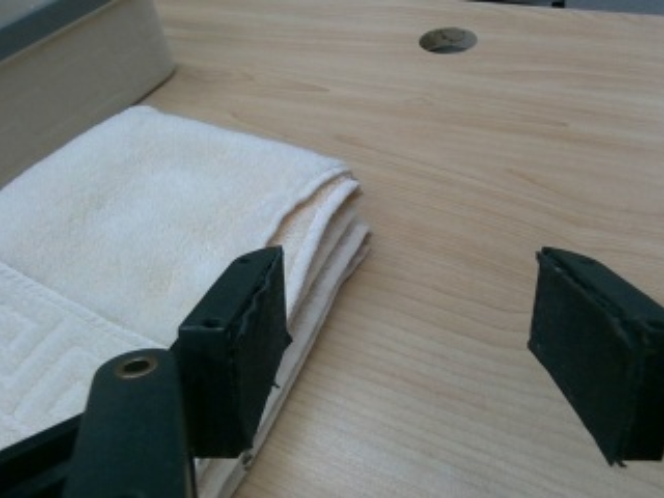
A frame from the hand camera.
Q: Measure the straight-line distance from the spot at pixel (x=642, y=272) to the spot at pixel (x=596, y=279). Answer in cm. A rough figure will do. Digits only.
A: 15
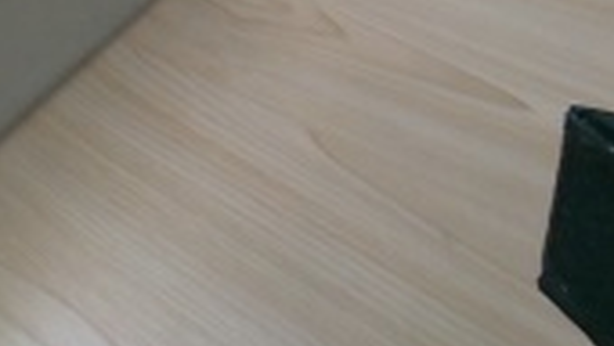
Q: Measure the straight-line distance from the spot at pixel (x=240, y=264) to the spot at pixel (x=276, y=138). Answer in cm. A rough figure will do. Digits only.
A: 5
